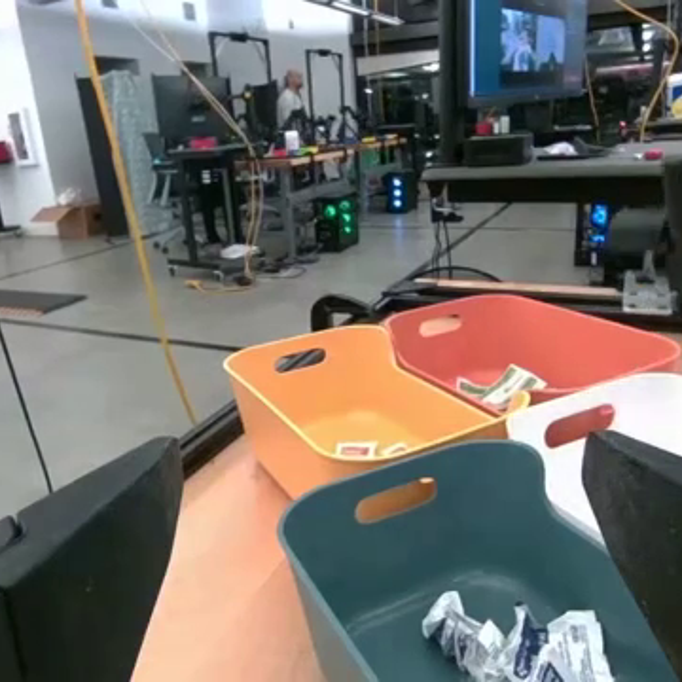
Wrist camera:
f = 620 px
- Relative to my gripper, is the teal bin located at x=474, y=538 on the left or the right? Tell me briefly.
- Right, judging by the image.
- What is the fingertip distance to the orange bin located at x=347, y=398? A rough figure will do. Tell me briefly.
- approx 42 centimeters
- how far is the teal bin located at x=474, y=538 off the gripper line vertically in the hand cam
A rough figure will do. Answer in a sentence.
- Offset is 16 centimeters down.
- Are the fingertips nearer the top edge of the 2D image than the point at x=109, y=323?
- No.
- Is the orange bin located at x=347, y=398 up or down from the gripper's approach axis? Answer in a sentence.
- Move the gripper down.
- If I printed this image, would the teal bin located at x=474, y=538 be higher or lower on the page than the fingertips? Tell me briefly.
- In the image, the teal bin located at x=474, y=538 appears lower than the fingertips.
